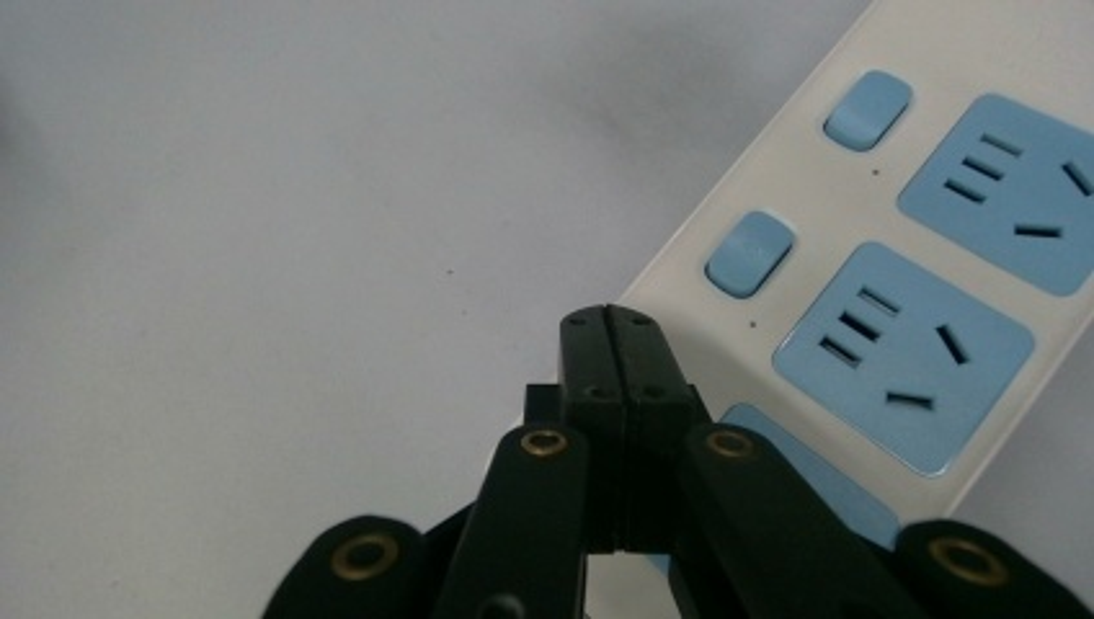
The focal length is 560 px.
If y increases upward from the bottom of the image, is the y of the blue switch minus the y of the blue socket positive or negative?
Positive.

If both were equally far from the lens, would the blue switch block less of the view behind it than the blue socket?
Yes.

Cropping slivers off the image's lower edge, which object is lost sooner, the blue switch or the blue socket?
The blue socket.

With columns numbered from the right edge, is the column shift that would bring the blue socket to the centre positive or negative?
Positive.

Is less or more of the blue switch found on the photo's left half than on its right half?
Less.

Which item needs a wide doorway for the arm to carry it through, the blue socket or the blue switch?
The blue socket.

